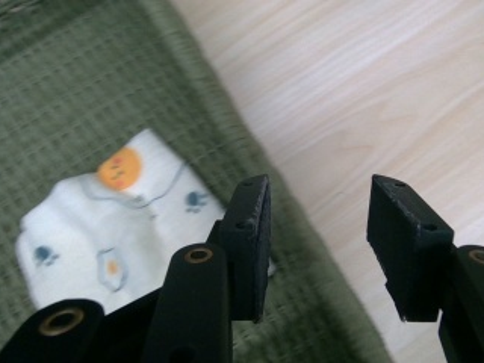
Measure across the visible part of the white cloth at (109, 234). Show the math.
Actual size ≈ 14.6 cm
Edge pixels: (28, 284), (198, 180)
Apparent size = √((198 - 28)² + (284 - 180)²) = 199 px
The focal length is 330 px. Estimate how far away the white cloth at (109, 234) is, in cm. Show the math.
Distance from the camera = focal length · actual size / apparent size = 330 · 14.6 / 199 = 24.2 cm
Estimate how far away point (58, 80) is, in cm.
26.3
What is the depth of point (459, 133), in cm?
24.5
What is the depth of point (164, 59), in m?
0.259
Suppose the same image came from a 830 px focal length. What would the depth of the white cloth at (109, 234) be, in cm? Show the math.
Distance from the camera = focal length · actual size / apparent size = 830 · 14.6 / 199 = 60.9 cm
